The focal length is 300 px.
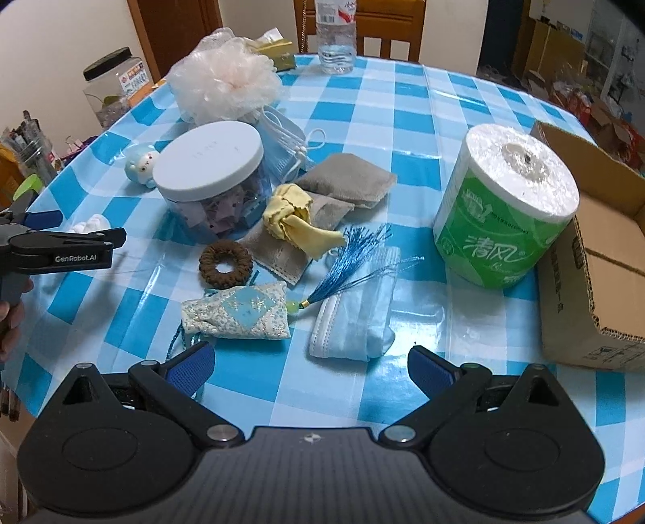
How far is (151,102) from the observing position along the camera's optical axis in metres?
0.42

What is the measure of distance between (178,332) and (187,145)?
16.2 centimetres

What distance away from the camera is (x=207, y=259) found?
23.4cm

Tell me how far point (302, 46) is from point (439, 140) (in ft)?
2.25

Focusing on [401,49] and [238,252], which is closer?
[238,252]

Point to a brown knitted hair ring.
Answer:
(226, 262)

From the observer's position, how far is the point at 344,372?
0.650 ft

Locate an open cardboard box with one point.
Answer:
(597, 258)

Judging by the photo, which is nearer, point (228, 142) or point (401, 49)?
point (228, 142)

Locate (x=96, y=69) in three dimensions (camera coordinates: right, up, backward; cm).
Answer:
(-35.0, 33.5, -29.7)

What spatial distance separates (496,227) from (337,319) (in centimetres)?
12.3

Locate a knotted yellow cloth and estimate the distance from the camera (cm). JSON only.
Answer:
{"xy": [296, 222], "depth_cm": 21.4}

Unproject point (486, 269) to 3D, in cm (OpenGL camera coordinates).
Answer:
(13.3, 0.6, -20.4)

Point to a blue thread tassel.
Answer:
(351, 258)

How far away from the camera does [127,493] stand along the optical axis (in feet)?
0.11

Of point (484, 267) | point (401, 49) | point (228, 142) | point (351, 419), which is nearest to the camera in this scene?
point (351, 419)

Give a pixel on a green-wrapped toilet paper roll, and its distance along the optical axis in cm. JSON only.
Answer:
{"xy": [504, 206], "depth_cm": 15.4}

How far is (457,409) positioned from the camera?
0.209ft

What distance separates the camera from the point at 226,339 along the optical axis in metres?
0.21

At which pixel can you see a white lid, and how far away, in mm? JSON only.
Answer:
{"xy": [210, 157], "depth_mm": 219}

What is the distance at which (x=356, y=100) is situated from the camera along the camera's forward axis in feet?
1.27

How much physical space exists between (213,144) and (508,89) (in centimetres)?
61.2

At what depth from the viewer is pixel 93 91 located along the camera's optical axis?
32.9cm
